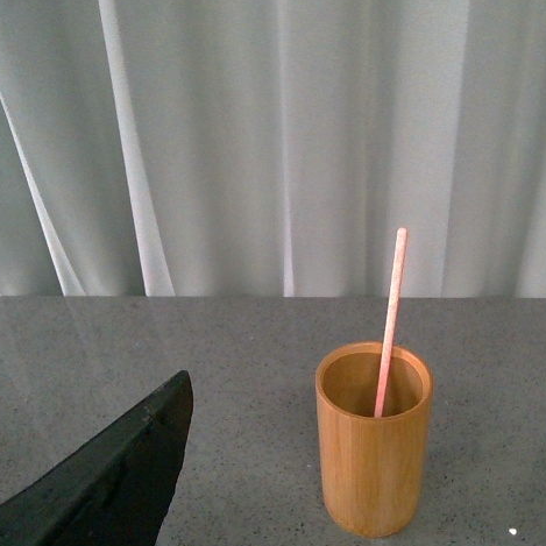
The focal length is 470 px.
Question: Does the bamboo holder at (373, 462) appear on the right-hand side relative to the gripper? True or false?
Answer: true

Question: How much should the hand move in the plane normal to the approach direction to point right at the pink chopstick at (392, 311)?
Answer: right 34 mm, down 126 mm

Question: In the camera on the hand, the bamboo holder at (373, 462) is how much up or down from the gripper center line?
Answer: down 194 mm

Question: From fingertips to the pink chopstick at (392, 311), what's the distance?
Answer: 252 mm

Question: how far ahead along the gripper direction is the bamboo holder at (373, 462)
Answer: 134 mm

